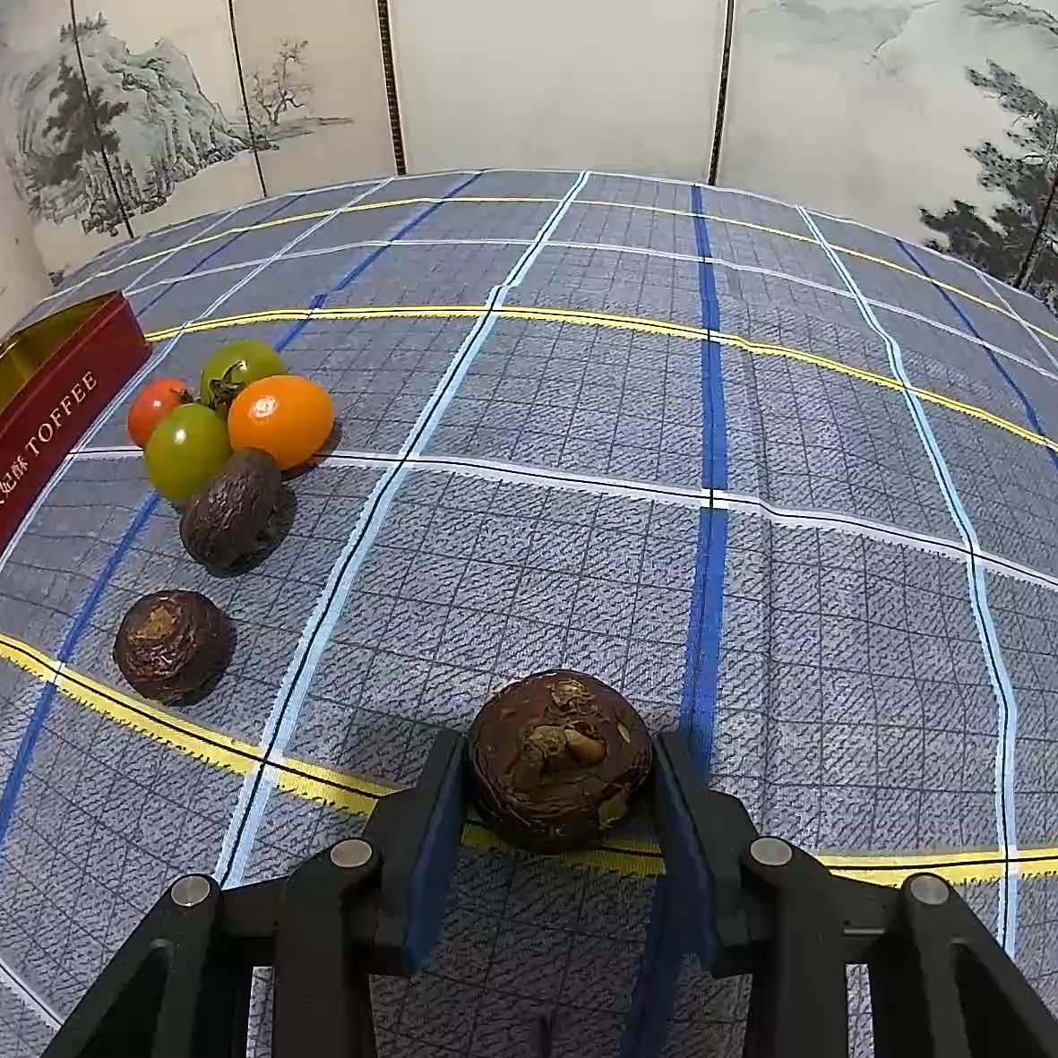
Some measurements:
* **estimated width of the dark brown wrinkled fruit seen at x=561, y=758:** 0.037 m.
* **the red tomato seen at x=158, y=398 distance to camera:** 0.174 m.
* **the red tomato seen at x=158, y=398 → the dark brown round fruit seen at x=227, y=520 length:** 0.101 m.
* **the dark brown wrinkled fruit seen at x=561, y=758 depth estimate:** 0.103 m.
